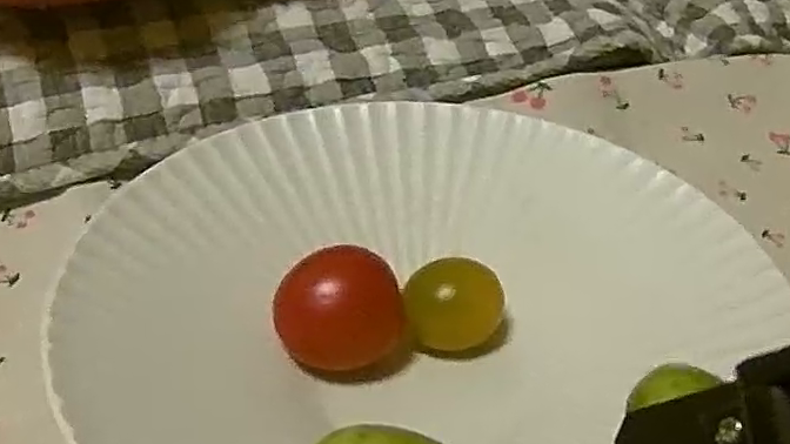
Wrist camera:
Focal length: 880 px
**Question:** The white fluted plate at pixel (195,221) is the target. Which way does the red cherry tomato at pixel (339,305) have to move in the image to reach it, right or left?
**Answer:** Left.

**Question:** Is the red cherry tomato at pixel (339,305) narrow enough for fingers limited to a 2 centimeters opening? Reply YES or NO.
**Answer:** NO.

**Question:** Which way, up or down in the image, would the red cherry tomato at pixel (339,305) have to slide to end up at the white fluted plate at pixel (195,221)?
**Answer:** Up.

